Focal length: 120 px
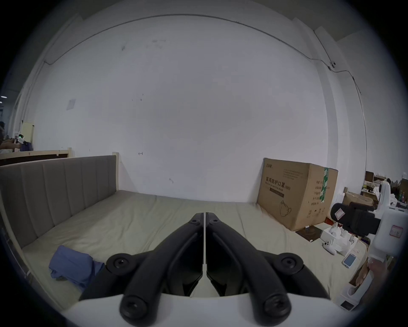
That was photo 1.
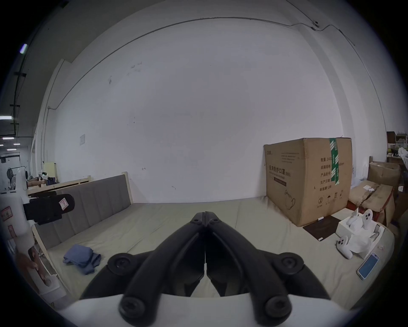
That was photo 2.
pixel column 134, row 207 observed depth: 1.10 m.
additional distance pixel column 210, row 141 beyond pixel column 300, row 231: 0.68 m.
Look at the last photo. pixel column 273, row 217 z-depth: 0.66 m.
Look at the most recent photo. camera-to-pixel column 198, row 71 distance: 1.08 m.
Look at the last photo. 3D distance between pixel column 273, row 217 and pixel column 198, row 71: 1.52 m.
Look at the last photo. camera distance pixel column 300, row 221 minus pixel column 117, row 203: -0.51 m.
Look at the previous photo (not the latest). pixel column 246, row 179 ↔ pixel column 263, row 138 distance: 0.47 m.
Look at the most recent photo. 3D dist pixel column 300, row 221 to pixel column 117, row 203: 1.53 m.
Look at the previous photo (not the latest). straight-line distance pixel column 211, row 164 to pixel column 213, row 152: 0.12 m.
